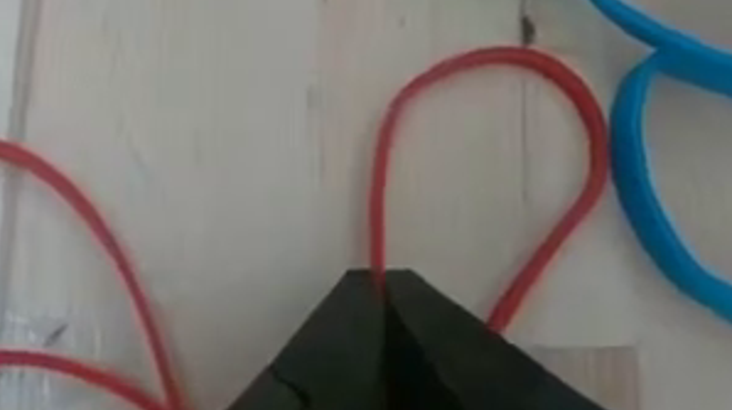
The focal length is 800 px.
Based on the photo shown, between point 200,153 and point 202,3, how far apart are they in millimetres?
23

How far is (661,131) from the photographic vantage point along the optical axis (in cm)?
12.9

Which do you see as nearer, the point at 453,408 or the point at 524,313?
the point at 453,408

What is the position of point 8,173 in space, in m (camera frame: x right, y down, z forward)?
(-0.048, -0.004, 0.104)

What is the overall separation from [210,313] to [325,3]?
49 mm

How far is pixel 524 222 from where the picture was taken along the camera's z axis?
120 mm

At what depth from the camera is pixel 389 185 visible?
0.12 meters

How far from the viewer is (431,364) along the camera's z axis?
0.08 metres

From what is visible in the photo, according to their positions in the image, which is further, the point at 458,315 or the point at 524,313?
the point at 524,313

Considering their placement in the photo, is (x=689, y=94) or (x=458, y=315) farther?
(x=689, y=94)

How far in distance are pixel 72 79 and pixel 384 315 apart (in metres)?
0.06

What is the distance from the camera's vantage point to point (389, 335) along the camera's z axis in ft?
0.29

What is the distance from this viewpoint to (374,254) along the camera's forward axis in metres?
0.11

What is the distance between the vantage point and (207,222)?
10.9cm

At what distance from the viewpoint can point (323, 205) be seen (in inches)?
4.46

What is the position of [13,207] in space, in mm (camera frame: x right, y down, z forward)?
(-47, 0, 103)

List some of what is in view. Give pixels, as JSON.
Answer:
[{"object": "red band", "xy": [490, 182]}]

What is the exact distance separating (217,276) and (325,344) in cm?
3.1
